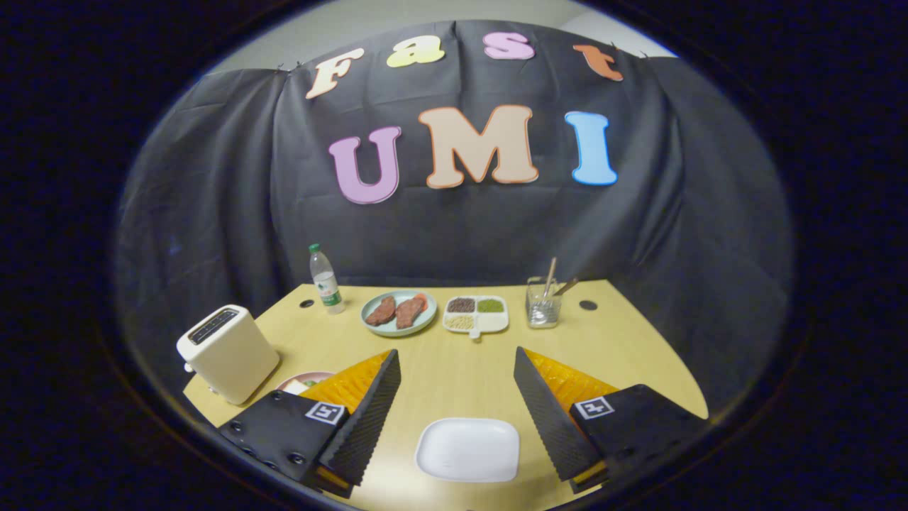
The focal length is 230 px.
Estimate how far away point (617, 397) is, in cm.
6.3
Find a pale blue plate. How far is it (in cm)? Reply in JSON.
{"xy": [401, 295], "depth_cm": 67.7}
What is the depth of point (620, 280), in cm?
72.2
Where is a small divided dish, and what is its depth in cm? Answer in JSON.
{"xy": [471, 321], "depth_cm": 54.2}
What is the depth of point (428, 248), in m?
0.754
